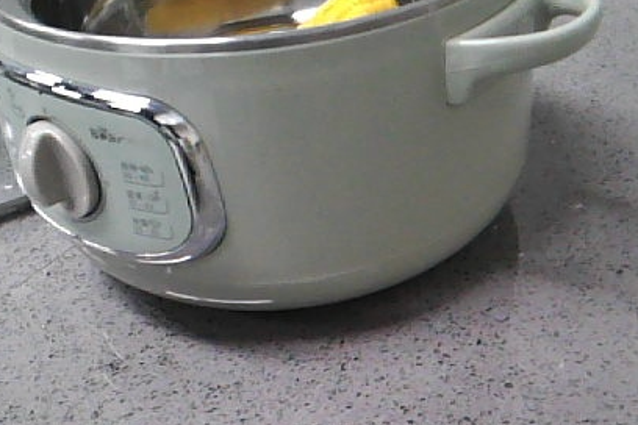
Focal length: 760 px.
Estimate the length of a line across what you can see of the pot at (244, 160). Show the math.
Real span ≈ 22.3 cm
Edges: (0, 121), (527, 121)
Apparent span = 527 - 0 = 527 px
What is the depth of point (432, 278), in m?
0.362
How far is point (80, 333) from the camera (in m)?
0.353
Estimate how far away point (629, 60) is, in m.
0.515
